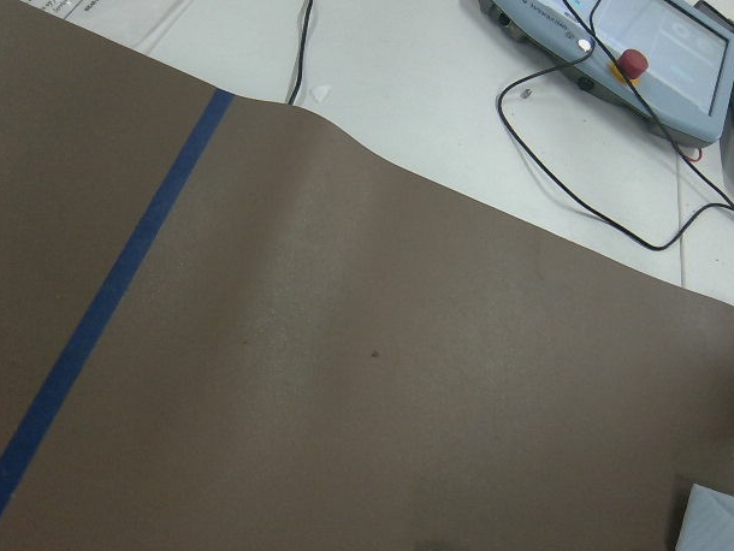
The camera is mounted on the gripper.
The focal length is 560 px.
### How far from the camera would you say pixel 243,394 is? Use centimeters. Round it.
24 centimeters.

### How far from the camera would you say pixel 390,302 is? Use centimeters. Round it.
28 centimeters.

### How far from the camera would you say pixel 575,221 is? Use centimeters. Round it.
50 centimeters.

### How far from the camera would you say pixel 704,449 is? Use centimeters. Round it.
30 centimeters.

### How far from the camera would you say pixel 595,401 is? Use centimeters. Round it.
30 centimeters.

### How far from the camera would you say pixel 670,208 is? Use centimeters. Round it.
55 centimeters.

